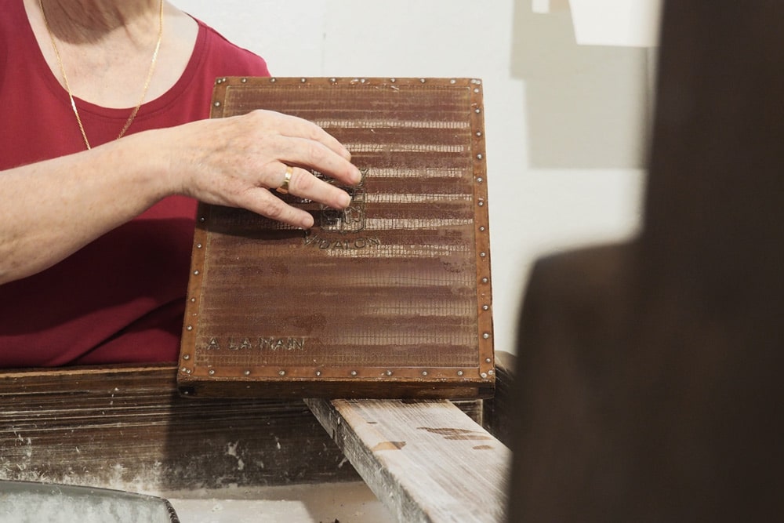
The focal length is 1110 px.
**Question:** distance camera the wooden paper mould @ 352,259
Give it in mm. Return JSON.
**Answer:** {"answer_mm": 1033}

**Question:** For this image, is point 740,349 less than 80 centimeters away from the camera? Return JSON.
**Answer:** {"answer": true}

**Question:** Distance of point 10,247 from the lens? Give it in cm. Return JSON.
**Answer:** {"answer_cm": 108.3}

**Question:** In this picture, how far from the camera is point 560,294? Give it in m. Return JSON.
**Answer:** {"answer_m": 0.535}

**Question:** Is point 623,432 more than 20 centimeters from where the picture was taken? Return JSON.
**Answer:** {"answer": true}

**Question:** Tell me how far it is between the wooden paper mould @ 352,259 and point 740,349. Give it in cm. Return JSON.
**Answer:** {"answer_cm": 56.4}

